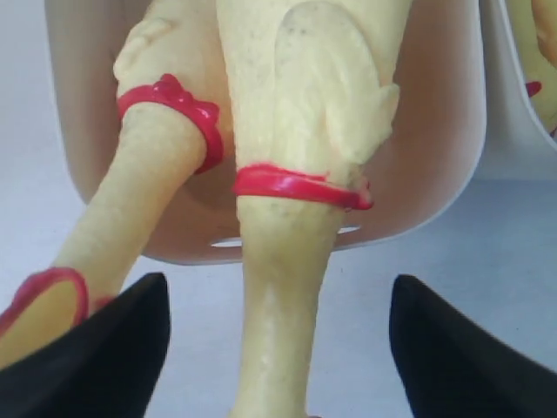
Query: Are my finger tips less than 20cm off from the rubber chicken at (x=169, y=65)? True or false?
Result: true
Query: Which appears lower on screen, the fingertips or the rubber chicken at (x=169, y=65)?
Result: the fingertips
